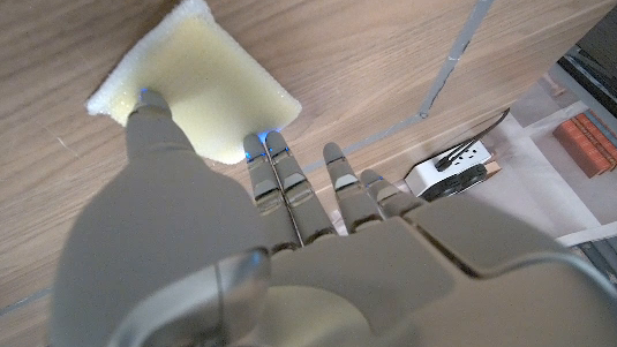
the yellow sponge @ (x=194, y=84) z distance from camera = 12.8 centimeters
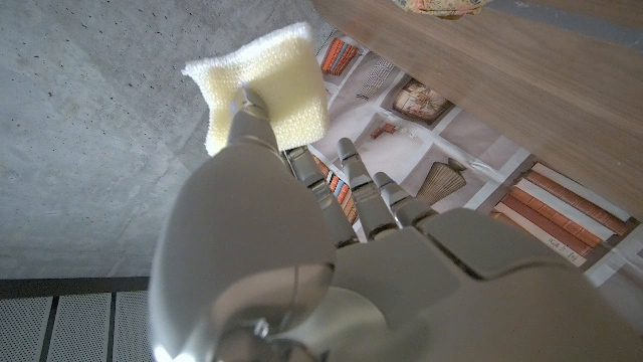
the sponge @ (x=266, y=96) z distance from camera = 12.2 centimeters
